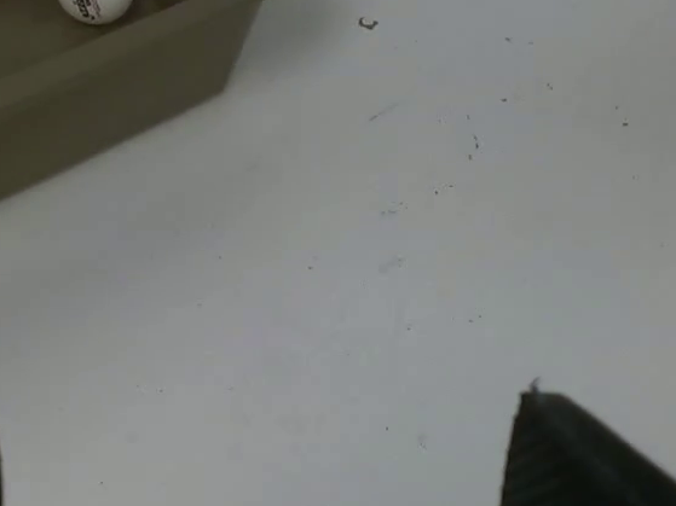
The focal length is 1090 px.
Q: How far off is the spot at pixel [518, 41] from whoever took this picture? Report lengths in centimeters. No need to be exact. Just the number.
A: 62
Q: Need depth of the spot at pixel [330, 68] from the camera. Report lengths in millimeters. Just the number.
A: 581
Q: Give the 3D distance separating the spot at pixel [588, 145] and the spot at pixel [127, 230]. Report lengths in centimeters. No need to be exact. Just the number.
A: 24
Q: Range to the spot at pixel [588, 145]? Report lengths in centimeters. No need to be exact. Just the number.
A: 57
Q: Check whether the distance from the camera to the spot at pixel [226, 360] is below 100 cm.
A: yes
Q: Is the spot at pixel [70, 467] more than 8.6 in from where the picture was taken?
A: yes
